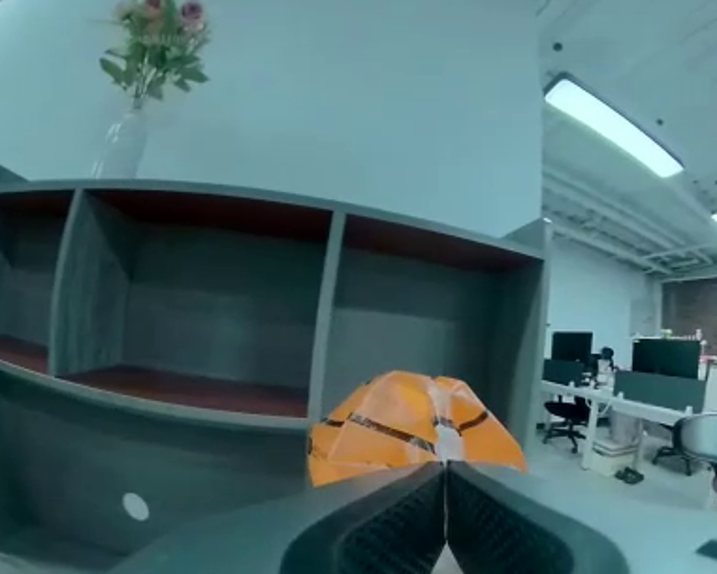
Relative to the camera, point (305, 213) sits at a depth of 1.1ft.
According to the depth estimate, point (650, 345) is 5.2ft from the camera.
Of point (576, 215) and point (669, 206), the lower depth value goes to point (669, 206).
